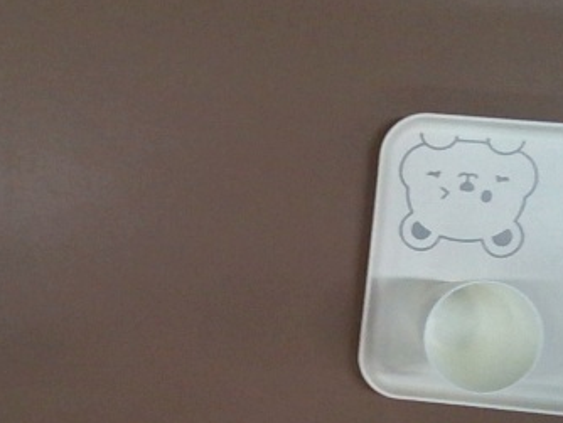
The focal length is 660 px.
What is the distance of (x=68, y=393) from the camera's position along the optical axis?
0.525 metres

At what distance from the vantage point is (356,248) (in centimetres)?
52.4

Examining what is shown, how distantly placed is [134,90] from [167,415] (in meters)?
0.267

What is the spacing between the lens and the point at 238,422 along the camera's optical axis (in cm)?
52.4

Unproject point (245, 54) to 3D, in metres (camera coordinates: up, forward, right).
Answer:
(0.122, 0.526, -0.030)

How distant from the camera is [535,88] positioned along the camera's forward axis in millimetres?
525

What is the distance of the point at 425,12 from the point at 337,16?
6.6 centimetres

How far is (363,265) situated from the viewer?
52.4 cm

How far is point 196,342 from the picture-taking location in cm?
52.5

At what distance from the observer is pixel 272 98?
1.725 ft

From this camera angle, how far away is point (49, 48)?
527mm

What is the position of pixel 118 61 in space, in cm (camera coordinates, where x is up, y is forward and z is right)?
(12.0, 52.7, -13.1)

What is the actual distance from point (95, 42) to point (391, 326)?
1.074 feet

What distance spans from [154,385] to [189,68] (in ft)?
0.849

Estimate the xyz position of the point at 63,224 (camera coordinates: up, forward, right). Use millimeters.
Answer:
(-11, 526, -180)

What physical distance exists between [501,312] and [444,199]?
9.9cm

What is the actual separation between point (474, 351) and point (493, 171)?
140 mm

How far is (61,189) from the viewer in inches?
20.71
